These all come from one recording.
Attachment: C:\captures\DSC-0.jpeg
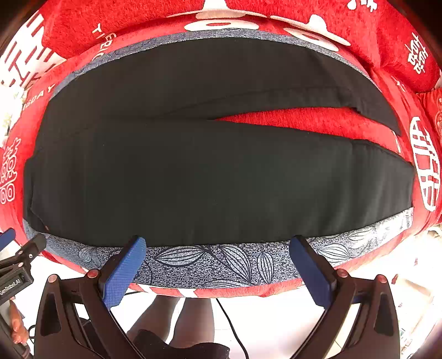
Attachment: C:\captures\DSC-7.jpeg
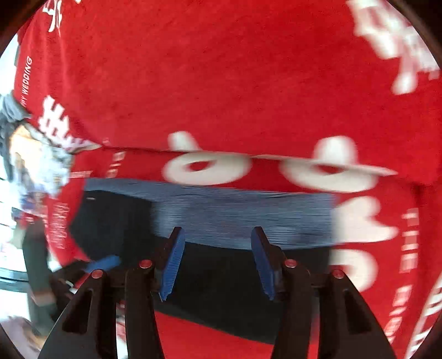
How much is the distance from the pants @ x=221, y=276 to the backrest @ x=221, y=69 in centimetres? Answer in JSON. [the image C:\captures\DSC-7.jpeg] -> {"result_cm": 22.2}
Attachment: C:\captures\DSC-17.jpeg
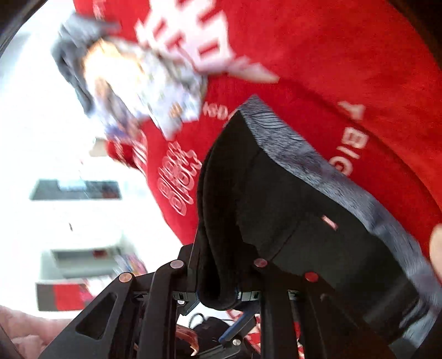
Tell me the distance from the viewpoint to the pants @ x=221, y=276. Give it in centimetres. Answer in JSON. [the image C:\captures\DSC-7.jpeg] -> {"result_cm": 17.7}
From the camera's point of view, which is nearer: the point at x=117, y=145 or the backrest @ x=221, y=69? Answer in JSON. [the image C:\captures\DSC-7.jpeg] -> {"result": "backrest @ x=221, y=69"}
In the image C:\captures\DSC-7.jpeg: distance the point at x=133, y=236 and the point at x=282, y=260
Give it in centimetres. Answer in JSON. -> {"result_cm": 22.1}
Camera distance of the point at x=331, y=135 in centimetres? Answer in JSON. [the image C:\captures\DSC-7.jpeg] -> {"result_cm": 14.3}
